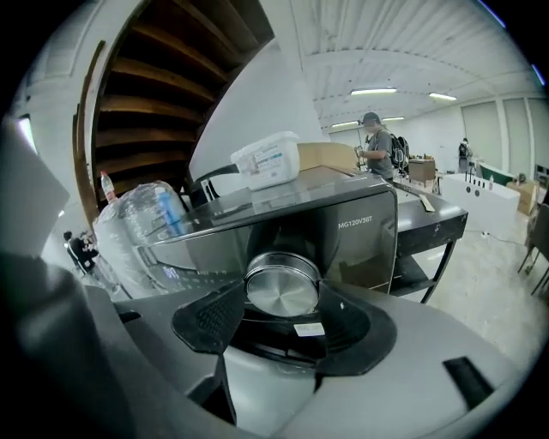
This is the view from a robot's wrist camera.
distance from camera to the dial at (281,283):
8.5 cm.
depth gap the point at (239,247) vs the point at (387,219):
2.6 cm.
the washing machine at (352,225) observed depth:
8.3 cm.
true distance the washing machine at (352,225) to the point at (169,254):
19.0 cm.
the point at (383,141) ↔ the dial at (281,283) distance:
172.8 cm.
